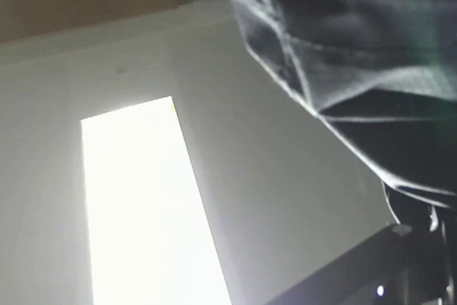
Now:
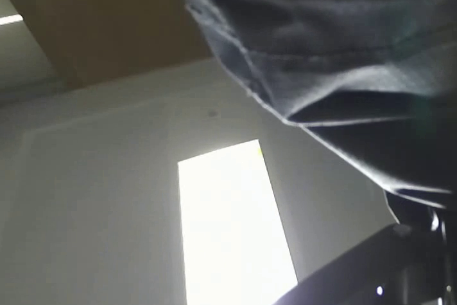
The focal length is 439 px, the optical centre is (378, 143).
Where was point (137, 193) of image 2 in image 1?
[33, 152]
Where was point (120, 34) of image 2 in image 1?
out of view
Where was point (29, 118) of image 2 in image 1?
out of view
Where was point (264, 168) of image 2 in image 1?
[178, 128]
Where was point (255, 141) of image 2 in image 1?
[169, 98]
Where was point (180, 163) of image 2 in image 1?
[83, 122]
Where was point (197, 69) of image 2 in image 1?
[109, 29]
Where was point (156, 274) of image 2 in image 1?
[55, 232]
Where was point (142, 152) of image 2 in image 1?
[40, 111]
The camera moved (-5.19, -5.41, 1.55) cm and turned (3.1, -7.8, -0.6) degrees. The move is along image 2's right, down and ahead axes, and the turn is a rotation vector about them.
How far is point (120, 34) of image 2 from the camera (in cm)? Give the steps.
In image 1: out of view, so can't triangulate
Depth ≈ 234.5 cm
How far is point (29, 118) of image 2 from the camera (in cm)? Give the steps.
In image 1: out of view, so can't triangulate
Depth ≈ 213.7 cm
